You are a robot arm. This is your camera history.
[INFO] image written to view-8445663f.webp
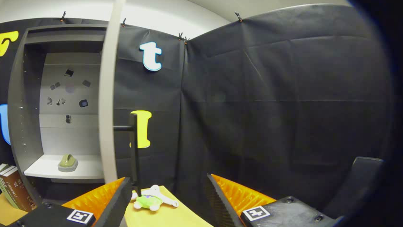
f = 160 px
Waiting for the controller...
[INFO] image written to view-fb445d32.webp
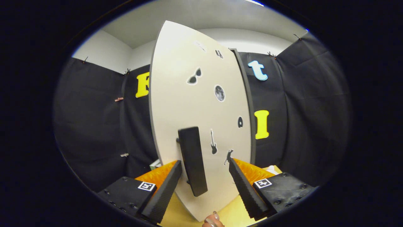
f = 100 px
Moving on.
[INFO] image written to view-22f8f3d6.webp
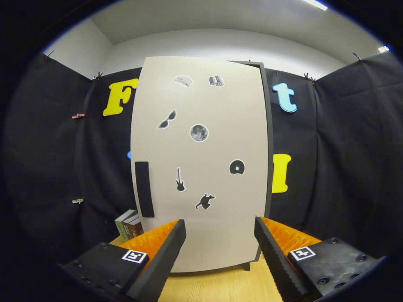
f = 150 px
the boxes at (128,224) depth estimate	51 cm
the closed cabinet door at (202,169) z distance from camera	34 cm
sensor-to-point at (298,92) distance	91 cm
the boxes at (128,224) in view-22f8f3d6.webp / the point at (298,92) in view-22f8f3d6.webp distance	145 cm
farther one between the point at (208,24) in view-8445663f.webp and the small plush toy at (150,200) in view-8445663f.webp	The point at (208,24) in view-8445663f.webp
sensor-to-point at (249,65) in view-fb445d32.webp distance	88 cm
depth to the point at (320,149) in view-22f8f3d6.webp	86 cm
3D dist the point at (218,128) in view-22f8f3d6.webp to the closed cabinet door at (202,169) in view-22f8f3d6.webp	12 cm
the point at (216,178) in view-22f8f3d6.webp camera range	34 cm
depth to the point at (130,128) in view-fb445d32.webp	90 cm
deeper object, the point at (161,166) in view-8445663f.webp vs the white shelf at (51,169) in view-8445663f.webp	The point at (161,166) in view-8445663f.webp
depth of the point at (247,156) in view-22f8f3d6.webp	36 cm
